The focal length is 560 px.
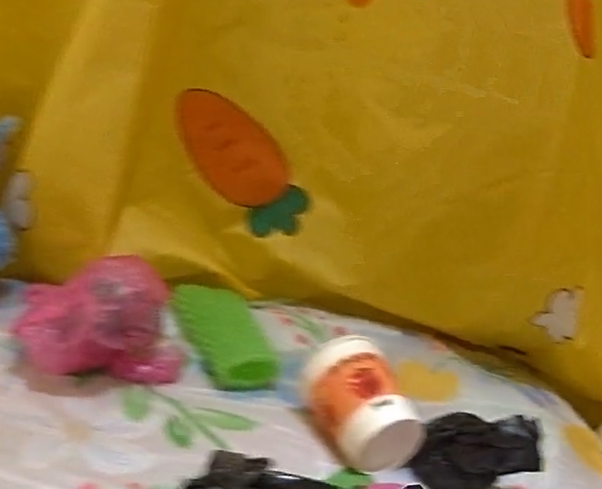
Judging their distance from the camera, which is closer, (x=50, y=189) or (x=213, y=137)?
(x=50, y=189)

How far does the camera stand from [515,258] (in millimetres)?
495

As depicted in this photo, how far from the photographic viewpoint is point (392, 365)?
515 mm

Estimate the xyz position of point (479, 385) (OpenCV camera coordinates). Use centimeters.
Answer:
(17.7, 12.7, 50.6)

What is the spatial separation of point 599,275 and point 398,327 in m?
0.236

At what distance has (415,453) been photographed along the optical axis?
0.370 meters

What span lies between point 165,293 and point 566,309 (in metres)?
0.383

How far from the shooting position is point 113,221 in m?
0.451

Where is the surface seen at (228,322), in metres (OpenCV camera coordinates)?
(-0.061, 0.065, 0.456)

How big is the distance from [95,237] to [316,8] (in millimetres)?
299

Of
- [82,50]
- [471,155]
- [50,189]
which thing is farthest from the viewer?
[471,155]

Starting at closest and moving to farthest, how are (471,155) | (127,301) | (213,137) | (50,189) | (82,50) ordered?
(127,301) < (82,50) < (50,189) < (471,155) < (213,137)

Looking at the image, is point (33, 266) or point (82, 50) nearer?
point (82, 50)

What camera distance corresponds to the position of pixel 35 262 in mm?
466

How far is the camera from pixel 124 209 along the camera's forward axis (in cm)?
47.1

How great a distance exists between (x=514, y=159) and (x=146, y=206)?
33.3cm

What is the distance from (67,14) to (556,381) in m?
0.633

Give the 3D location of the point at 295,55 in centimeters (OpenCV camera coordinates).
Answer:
(0.2, -18.2, 51.3)

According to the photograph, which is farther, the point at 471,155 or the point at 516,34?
the point at 471,155

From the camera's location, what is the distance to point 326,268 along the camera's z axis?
1.816 feet

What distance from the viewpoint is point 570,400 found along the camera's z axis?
594mm

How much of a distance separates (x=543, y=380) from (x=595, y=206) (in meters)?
0.203

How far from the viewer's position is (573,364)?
0.552 meters
